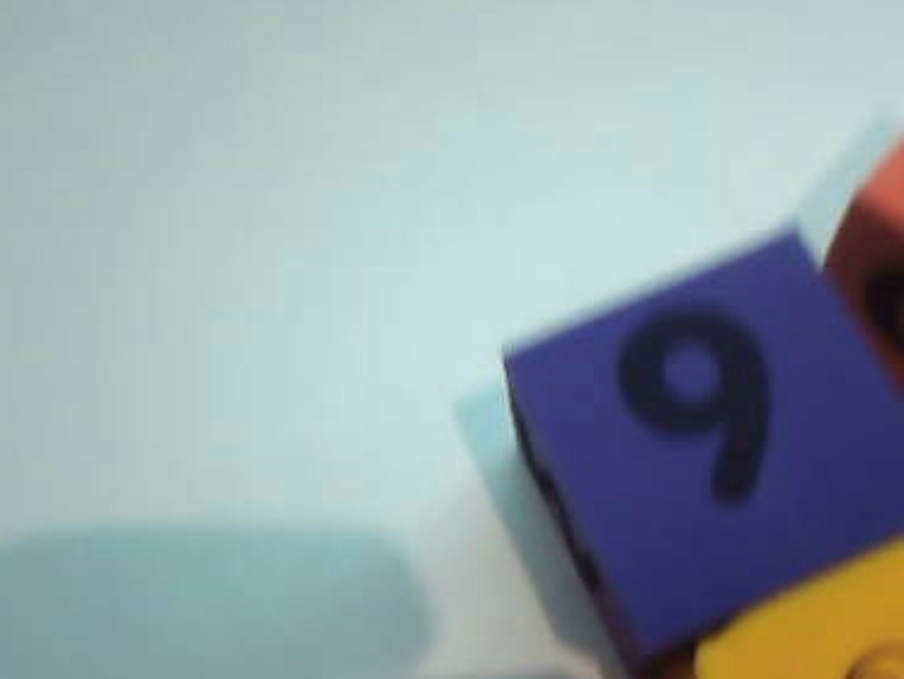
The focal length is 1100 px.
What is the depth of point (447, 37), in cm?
24.4
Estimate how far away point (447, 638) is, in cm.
19.9
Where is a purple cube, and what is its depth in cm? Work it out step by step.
Position in the image: (718, 440)
Opposite edges: (645, 297), (794, 583)
Size in pixels = √((794 - 645)² + (583 - 297)²) = 322 px
Real size ≈ 4.8 cm
Depth = focal length · real size / size in pixels = 1100 · 4.8 / 322 = 16.4 cm
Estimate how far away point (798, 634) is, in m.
0.149
